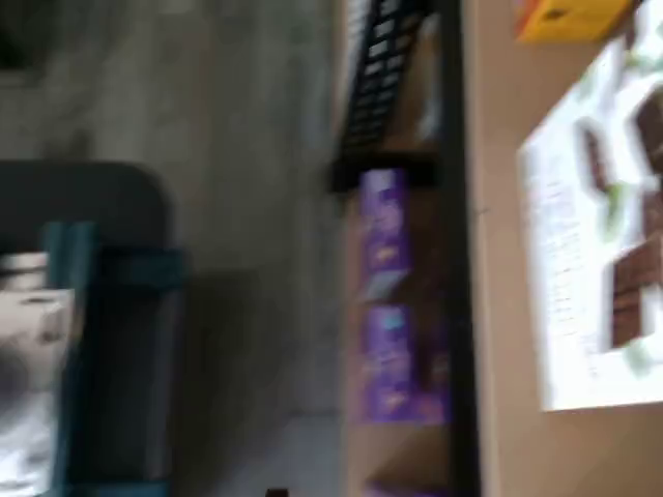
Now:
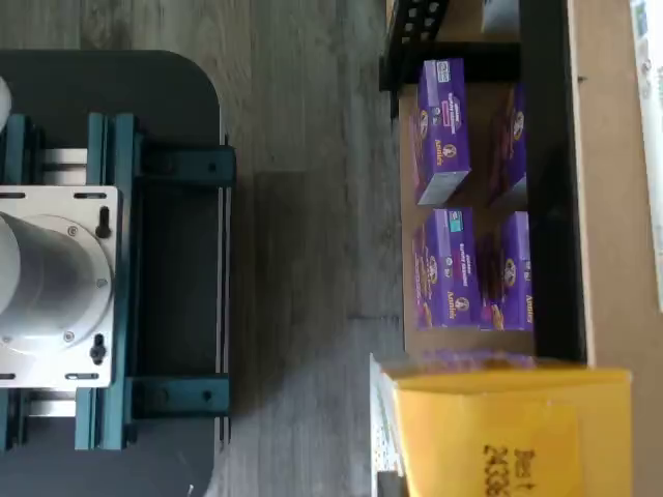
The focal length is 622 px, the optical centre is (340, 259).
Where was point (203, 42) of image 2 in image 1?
[159, 149]
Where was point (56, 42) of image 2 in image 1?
[15, 147]
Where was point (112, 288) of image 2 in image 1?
[59, 391]
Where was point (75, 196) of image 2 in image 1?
[29, 301]
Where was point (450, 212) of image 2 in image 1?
[388, 310]
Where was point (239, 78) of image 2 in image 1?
[193, 182]
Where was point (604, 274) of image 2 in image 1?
[500, 379]
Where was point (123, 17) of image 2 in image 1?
[85, 125]
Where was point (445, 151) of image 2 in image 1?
[387, 252]
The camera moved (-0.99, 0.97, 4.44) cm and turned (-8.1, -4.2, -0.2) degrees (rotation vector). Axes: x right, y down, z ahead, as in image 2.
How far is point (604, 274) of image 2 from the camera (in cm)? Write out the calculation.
Match in image 1: (500, 379)
Lens distortion: small
With the camera's turn undone = (500, 379) rotated by (8.1, 4.2, 0.2) degrees = (546, 292)
Shift in x = 546 − 604 = -58 px
Pixels from centre = 546 − 340 = 206 px
Depth = (focal length × move right − pixels from centre × move ahead) / shift = (622 × (-0.99) − 206 × 4.44) / (-58) = (-615.78 − 914.64) / (-58) = -1530.42 / (-58) = 26.4 cm
